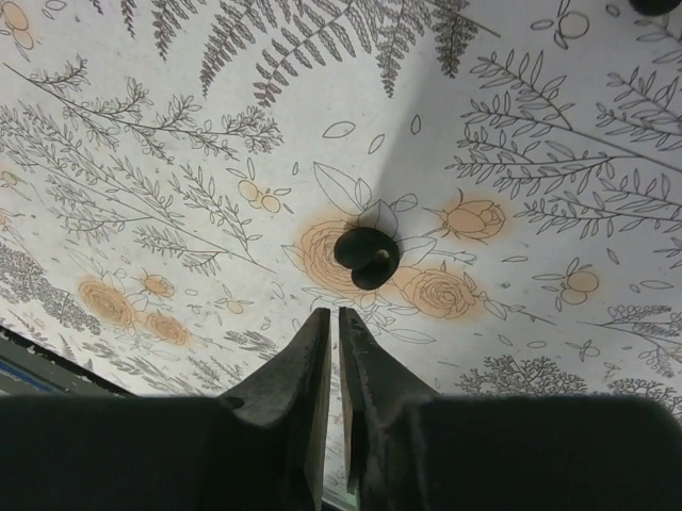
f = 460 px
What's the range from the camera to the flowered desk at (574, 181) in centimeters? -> 14.0 cm
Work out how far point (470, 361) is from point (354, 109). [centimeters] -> 12.3 cm
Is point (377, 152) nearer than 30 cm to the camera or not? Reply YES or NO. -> YES
